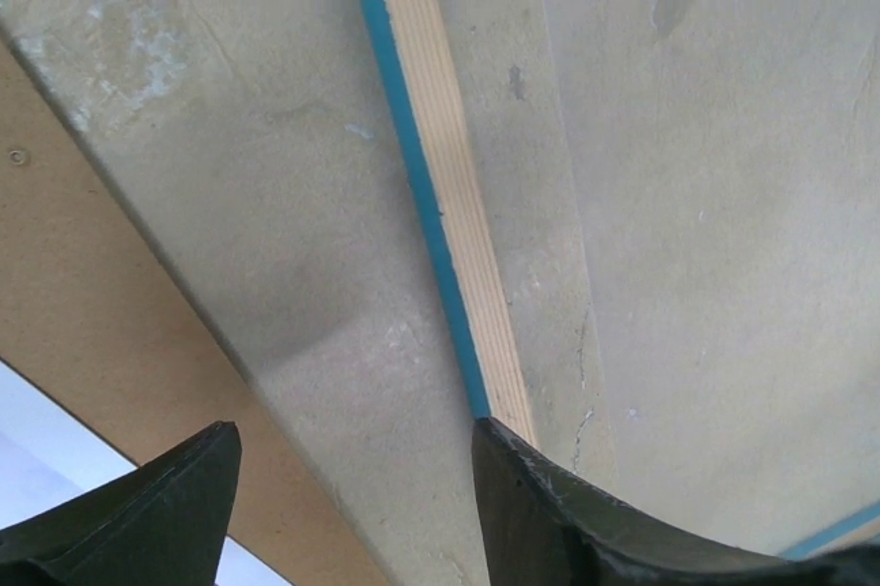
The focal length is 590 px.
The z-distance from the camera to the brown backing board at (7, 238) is 0.154m.
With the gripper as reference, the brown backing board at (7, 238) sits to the left.
